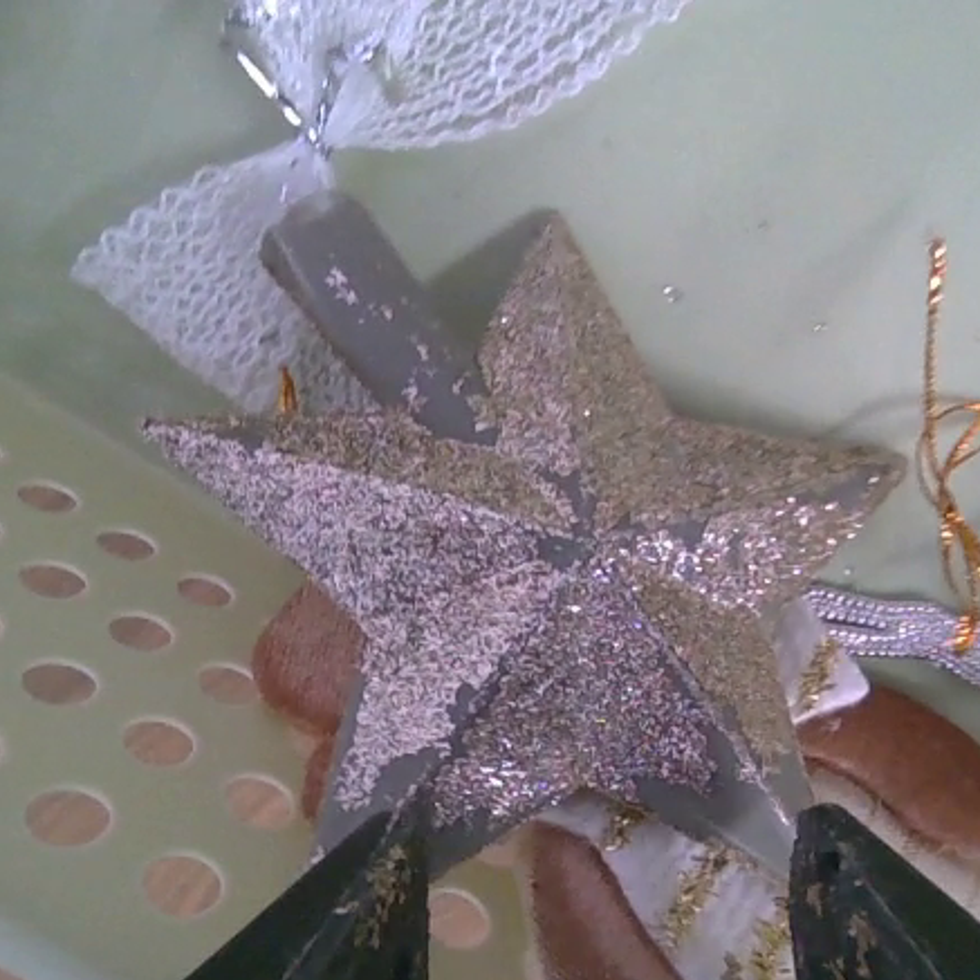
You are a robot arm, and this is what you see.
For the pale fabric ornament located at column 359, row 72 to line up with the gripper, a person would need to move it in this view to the right.
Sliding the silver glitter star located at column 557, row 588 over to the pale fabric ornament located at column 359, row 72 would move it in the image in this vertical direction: up.
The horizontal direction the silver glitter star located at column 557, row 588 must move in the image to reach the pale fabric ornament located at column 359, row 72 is left.
